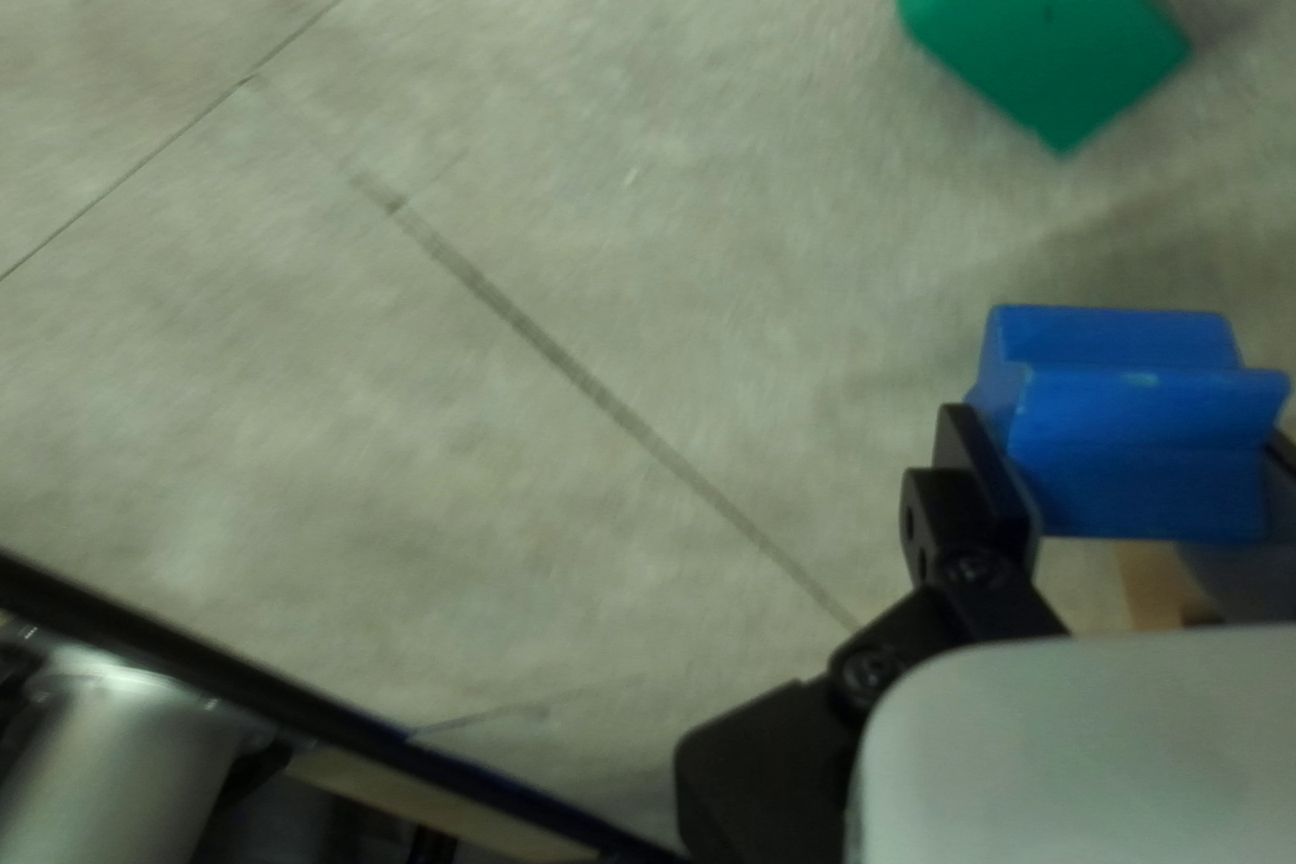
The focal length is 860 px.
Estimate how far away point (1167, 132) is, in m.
0.188
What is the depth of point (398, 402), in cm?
28.0
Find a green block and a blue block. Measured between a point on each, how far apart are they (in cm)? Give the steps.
Green block: at (1061, 58), depth ~ 13.9 cm
Blue block: at (1119, 400), depth ~ 13.4 cm
Offset across the image ~ 5.6 cm
Depth offset = 13.9 - 13.4 = 0.5 cm
Distance = sqrt(offset across the image**2 + depth offset**2) = sqrt(5.6**2 + 0.5**2) = 5.6 cm
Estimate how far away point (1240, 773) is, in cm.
6.8
